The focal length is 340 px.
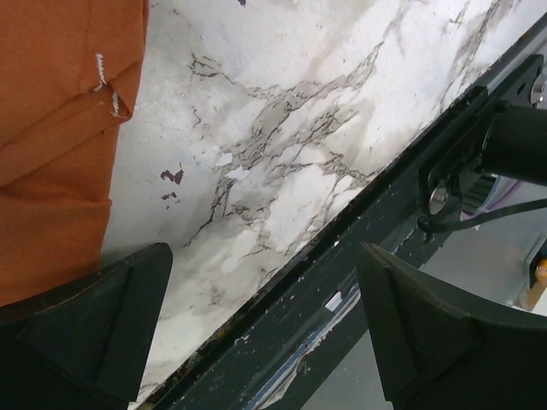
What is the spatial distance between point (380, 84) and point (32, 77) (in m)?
0.18

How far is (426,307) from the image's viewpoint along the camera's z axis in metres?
0.08

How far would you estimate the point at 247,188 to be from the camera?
17.2 cm

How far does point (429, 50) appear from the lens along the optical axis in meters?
0.23

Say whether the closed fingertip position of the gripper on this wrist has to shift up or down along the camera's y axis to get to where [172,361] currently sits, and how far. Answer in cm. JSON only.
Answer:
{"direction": "down", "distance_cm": 6.4}

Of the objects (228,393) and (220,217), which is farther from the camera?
(228,393)

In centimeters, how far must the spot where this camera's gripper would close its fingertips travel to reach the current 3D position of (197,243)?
3.5

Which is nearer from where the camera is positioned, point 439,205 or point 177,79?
point 177,79

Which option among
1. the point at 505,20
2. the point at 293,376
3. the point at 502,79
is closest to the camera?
the point at 293,376

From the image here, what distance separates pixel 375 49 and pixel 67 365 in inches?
8.02

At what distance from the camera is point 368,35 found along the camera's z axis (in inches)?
7.32

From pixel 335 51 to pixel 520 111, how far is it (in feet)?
0.69

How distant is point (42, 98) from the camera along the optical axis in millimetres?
96

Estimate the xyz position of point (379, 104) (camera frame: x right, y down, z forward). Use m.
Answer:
(0.066, -0.067, 0.213)

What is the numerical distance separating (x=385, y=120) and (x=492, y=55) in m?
0.15

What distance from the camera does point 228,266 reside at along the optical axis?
0.597 ft

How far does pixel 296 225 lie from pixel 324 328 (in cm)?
10.5

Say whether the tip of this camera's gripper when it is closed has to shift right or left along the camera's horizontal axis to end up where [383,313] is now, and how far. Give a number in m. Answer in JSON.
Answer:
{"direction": "right", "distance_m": 0.043}

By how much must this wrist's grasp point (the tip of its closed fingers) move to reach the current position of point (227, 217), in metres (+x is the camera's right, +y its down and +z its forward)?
(-0.018, -0.015, 0.021)

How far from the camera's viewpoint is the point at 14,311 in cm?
7.4

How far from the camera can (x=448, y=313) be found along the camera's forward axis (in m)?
0.07

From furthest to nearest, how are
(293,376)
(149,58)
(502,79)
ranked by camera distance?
(502,79)
(293,376)
(149,58)

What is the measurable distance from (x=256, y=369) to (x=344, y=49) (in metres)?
0.21

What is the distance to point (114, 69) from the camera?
10.0 centimetres

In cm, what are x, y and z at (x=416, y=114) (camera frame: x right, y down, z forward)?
(10.2, -6.9, 24.2)

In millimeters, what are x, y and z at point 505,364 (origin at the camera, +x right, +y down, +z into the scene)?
(37, 25, 54)

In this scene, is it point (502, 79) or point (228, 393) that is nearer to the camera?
point (228, 393)
